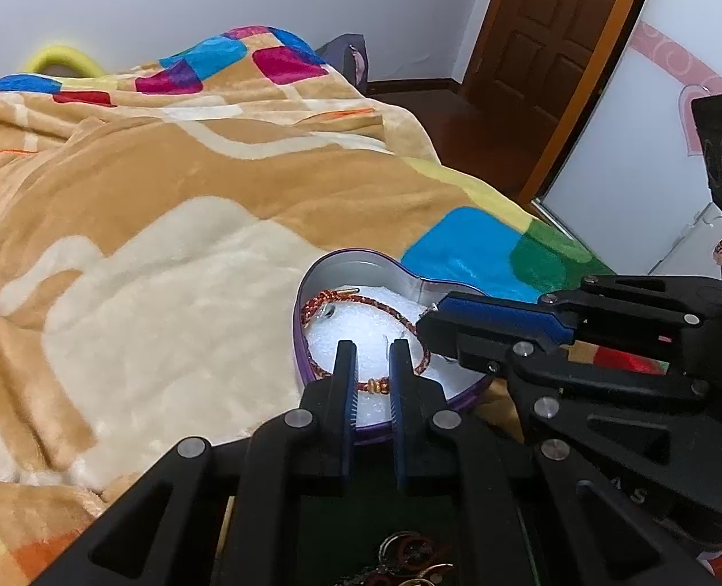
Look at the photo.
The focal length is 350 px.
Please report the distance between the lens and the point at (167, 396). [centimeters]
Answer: 14.5
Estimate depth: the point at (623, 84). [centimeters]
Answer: 66.9
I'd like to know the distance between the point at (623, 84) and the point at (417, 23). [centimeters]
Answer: 114.8
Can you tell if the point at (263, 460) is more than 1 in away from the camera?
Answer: Yep.
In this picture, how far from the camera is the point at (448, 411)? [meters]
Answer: 0.082
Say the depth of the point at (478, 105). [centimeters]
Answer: 178.3
